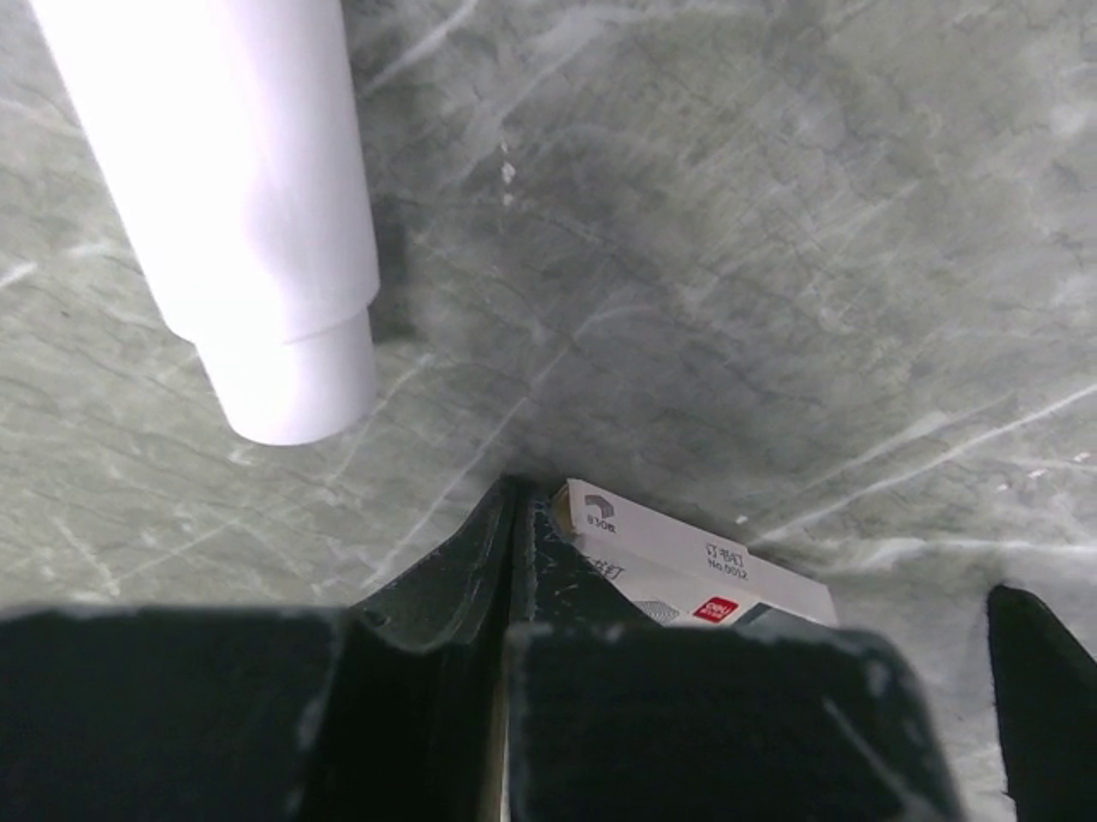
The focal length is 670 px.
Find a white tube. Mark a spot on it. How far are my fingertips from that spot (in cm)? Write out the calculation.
Where the fingertips would meet: pixel (519, 495), depth: about 14.9 cm
White tube: pixel (215, 103), depth: about 7.3 cm
Forward = object depth - fingertip depth = 7.3 - 14.9 = -7.6 cm
Right of the fingertips: about -3.0 cm
Down from the fingertips: about -5.2 cm
Total distance = sqrt(forward^2 + right^2 + down^2) = sqrt((-7.6)^2 + (-3.0)^2 + (-5.2)^2) = 9.7 cm
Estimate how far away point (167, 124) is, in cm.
7.3
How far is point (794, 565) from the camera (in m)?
0.18
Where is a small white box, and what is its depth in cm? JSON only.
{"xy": [683, 574], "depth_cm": 14.9}
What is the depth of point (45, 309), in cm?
11.5
